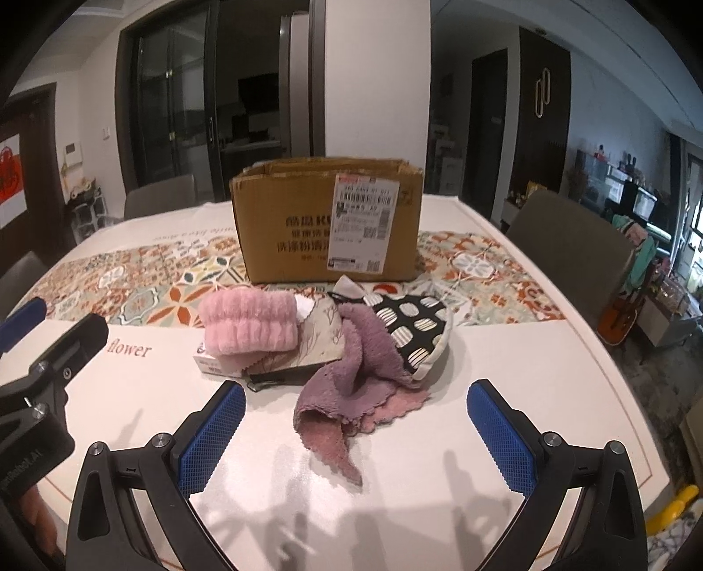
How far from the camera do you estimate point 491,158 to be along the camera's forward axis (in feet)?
8.030

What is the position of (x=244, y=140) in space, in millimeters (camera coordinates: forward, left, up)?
(3071, 1552, 2265)

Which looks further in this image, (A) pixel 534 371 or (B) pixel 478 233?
(B) pixel 478 233

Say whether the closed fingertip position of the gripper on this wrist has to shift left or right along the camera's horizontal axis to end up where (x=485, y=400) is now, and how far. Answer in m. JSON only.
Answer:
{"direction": "right", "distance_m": 0.048}

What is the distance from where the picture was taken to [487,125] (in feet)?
7.808

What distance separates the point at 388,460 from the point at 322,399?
0.244 feet

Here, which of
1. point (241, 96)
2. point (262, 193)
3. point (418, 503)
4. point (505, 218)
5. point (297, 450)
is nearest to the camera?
point (418, 503)

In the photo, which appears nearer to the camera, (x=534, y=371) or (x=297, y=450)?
(x=297, y=450)

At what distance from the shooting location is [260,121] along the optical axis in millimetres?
2950

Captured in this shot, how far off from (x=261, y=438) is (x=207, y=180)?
1907 mm

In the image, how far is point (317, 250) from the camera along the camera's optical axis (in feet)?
1.104

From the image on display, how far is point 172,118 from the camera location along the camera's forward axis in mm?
1209

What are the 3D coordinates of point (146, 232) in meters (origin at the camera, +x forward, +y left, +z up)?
(0.605, 0.617, 0.208)

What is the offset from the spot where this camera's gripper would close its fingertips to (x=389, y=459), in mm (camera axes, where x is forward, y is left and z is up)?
(53, -25, -84)

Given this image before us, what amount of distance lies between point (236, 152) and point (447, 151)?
283.8 centimetres

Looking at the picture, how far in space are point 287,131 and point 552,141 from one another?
245.6 cm

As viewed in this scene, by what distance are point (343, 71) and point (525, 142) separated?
1859mm

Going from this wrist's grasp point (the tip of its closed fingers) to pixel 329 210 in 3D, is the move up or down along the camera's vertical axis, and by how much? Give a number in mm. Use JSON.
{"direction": "up", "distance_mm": 144}

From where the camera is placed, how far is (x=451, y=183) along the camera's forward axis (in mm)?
3264

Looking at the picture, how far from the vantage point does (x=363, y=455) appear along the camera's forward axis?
185 millimetres

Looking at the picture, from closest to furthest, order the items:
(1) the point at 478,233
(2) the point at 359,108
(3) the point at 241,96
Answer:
(1) the point at 478,233, (2) the point at 359,108, (3) the point at 241,96

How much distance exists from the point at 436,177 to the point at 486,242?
3.278 meters

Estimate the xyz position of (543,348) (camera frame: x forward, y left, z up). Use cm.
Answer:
(26.8, -22.8, -5.6)

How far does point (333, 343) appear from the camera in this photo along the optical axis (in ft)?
0.754

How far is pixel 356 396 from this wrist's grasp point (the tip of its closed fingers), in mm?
92

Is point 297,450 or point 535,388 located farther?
point 535,388

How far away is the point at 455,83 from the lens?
2633 millimetres
